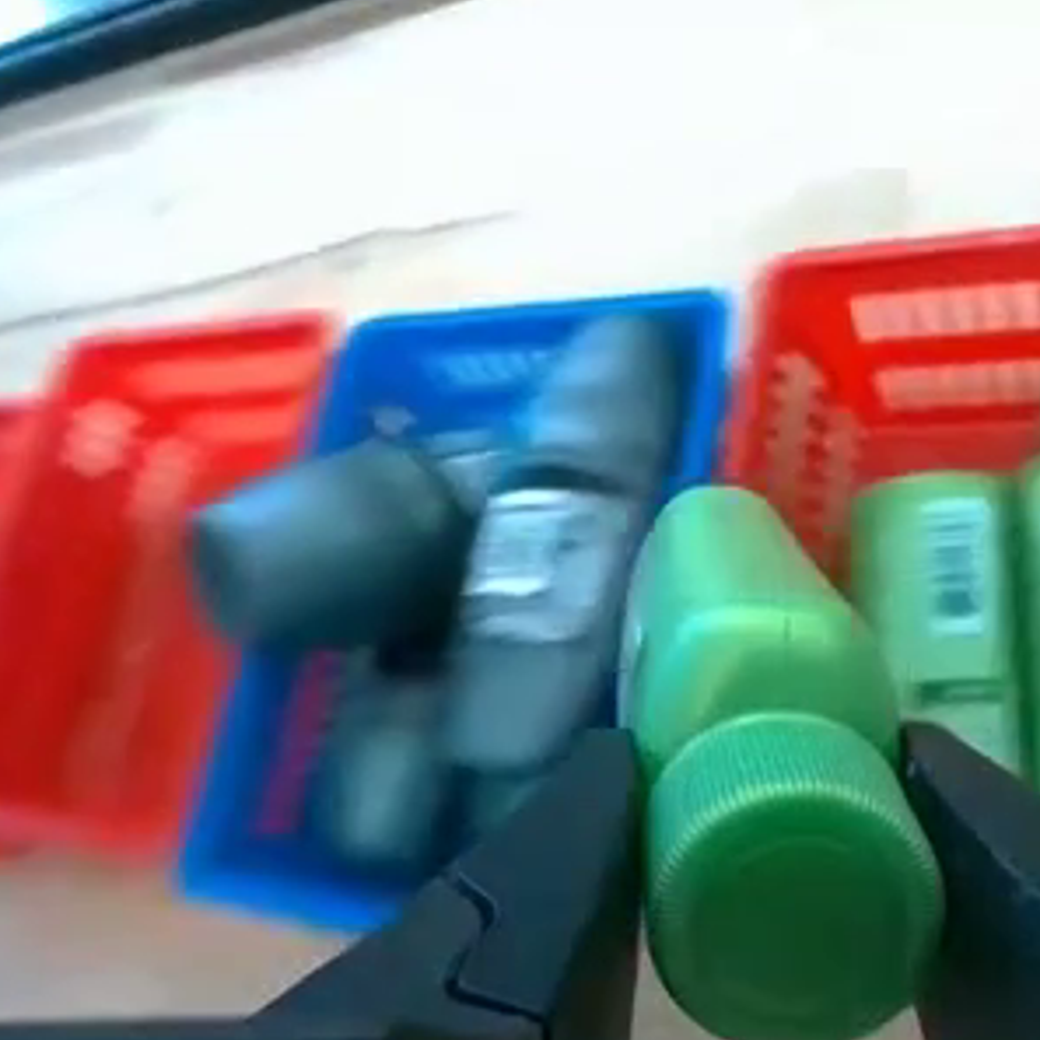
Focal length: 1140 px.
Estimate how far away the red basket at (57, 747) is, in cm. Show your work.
Physical size ≈ 15.3 cm
Edge pixels: (28, 841), (187, 330)
Apparent size = sqrt((187 - 28)^2 + (841 - 330)^2) = 535 px
Distance = focal length * physical size / apparent size = 1140 * 15.3 / 535 = 32.6 cm
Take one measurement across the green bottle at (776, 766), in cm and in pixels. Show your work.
Physical size ≈ 2.0 cm
Edge pixels: (654, 782), (894, 752)
Apparent size = sqrt((894 - 654)^2 + (782 - 752)^2) = 242 px
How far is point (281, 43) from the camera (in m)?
0.48
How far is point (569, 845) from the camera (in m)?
0.08
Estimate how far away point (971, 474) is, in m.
0.25
